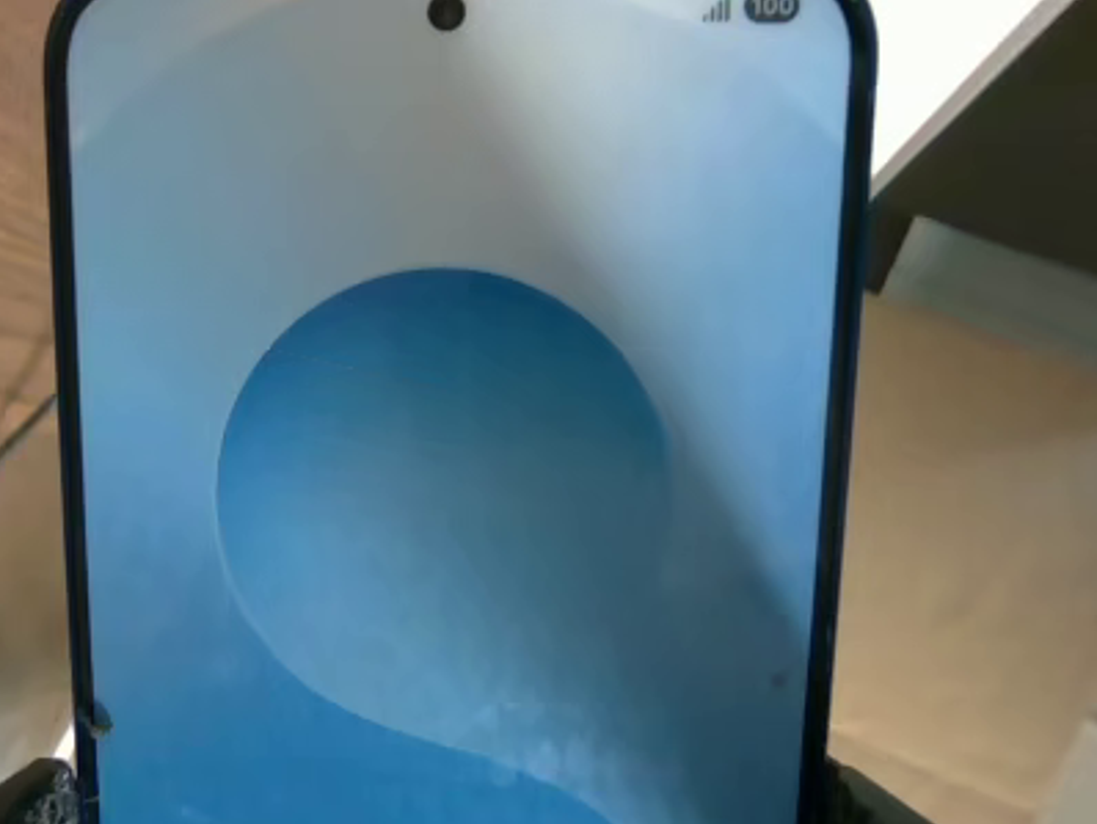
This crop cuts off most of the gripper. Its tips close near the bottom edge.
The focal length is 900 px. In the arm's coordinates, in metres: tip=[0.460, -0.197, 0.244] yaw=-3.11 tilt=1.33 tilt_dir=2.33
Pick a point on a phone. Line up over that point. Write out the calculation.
Phone: at (461, 221)
Going straight down, the gripper lands at: (444, 811)
Error right in the image ≈ 0.049 m
Error up in the image ≈ 0.029 m
Image right, in the arm's axes = (cos(yaw), sin(yaw)) = (cos(-3.11), sin(-3.11)) = (-1.000, -0.032)
Image up, in the arm's axes = (-sin(yaw), cos(yaw)) = (0.032, -1.000)
Move = error right · image right + error up · image up = 0.049 · (-1.000, -0.032) + 0.029 · (0.032, -1.000) = (-0.048, -0.031) m
New position = tip + move = (0.460, -0.197) + (-0.048, -0.031) = (0.412, -0.228) m
Distance to move = √((-0.048)² + (-0.031)²) = 0.057 m
Lined up to begin with (within 0.02 m)? 0.057 ≥ 0.02, so no
